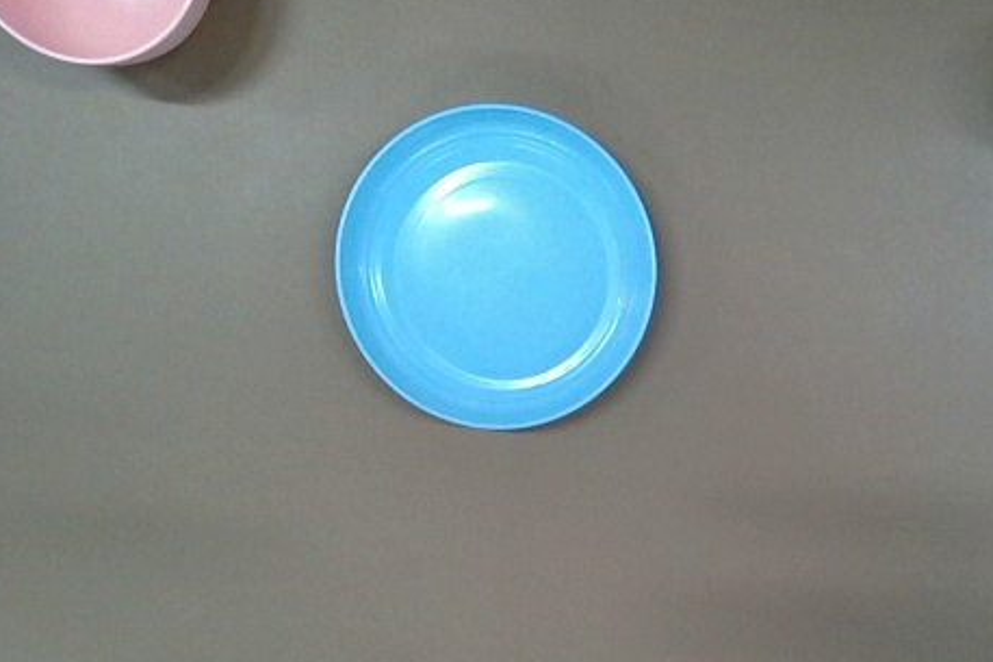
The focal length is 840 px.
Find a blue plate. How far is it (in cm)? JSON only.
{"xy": [495, 235], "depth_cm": 53.4}
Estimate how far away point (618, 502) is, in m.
0.575
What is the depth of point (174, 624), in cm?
58.6
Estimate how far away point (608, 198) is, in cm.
52.7
